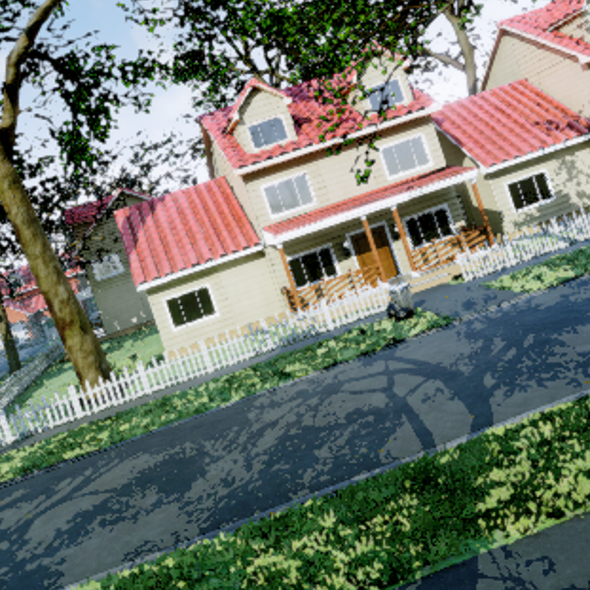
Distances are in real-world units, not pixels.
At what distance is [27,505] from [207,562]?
21.1 ft

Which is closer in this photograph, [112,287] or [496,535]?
[496,535]

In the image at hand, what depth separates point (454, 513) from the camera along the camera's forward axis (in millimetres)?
7834

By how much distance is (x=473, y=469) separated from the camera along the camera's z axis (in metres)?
8.82

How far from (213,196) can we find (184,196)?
1.30 m

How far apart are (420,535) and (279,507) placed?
261 centimetres

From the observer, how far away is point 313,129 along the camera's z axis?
24118 millimetres

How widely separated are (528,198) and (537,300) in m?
11.5

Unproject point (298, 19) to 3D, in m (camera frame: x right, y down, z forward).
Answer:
(0.03, -6.25, 13.50)

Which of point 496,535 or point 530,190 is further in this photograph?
point 530,190

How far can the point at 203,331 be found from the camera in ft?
79.4

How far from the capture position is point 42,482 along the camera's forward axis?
46.0 feet

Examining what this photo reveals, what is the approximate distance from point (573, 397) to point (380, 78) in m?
17.4

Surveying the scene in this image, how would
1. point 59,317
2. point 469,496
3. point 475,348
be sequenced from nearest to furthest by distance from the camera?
1. point 469,496
2. point 475,348
3. point 59,317

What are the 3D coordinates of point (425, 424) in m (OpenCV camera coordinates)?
(2.14, 2.16, 11.06)

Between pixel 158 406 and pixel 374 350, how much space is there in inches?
248

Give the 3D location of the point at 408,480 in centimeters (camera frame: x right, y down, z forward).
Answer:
(150, 254, 898)

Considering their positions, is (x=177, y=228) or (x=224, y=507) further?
(x=177, y=228)

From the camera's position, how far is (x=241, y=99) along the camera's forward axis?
75.2 feet

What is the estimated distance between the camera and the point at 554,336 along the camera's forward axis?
13.7 meters

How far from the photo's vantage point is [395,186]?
24.0 m

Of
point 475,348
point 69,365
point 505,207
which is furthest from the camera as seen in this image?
point 69,365

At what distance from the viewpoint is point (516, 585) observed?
629cm
